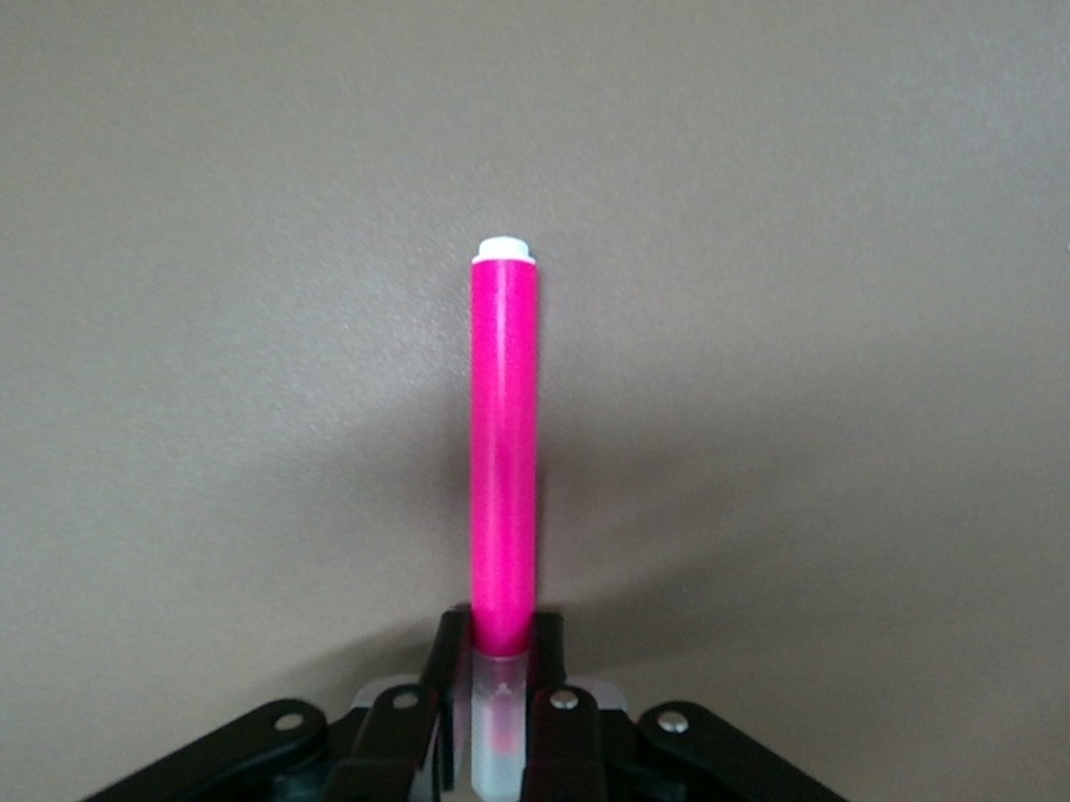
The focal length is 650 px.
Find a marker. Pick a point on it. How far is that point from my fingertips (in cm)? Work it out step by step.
Where the fingertips would meet: pixel (499, 653), depth ≈ 16.4 cm
Marker: pixel (504, 268), depth ≈ 13.5 cm
Ahead = object depth - fingertip depth = 13.5 - 16.4 = -2.9 cm
Right of the fingertips ≈ 0.3 cm
Down from the fingertips ≈ -9.1 cm
Total distance = sqrt(ahead^2 + right^2 + down^2) = sqrt((-2.9)^2 + 0.3^2 + (-9.1)^2) = 9.6 cm
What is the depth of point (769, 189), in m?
0.16
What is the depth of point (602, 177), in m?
0.15
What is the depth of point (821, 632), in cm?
16.1
